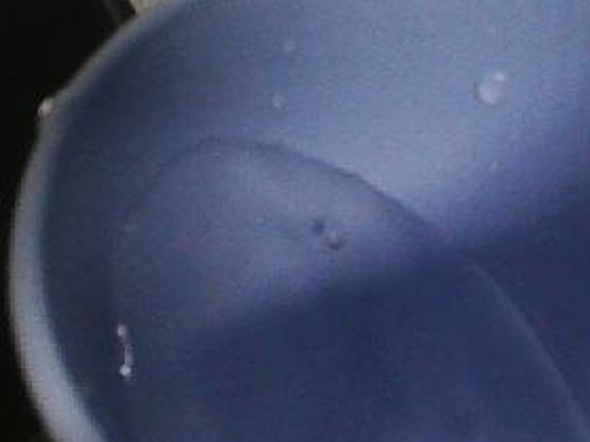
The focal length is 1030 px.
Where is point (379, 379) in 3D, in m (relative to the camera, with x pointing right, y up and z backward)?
(0.014, -0.025, -0.167)

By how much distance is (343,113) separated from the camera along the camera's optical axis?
0.492 feet

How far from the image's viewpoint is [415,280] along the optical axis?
0.541 ft

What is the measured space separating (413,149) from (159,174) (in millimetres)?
42

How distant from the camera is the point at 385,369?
0.167 meters

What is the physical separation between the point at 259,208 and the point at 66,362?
48 mm

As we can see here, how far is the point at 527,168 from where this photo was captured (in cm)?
15.5

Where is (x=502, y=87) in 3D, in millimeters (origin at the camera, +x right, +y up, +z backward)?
(30, 19, -148)

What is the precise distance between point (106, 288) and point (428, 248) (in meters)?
0.060

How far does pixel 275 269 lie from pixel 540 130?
0.044 meters

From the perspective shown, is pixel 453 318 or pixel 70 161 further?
pixel 453 318

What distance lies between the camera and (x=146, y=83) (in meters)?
0.129

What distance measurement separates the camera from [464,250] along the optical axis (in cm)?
16.7

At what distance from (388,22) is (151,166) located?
39mm

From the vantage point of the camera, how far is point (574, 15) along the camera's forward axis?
0.451ft

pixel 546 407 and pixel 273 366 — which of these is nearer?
pixel 273 366

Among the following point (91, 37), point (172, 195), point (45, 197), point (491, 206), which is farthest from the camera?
point (91, 37)

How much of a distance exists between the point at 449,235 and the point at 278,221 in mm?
32

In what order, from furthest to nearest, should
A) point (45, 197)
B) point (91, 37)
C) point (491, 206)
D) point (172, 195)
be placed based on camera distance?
point (91, 37)
point (491, 206)
point (172, 195)
point (45, 197)

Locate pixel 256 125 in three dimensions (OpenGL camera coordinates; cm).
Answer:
(-0.5, 1.3, -14.5)

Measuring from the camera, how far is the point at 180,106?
0.134 metres

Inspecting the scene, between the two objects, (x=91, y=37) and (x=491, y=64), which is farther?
(x=91, y=37)

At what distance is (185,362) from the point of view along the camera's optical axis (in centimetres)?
13.9
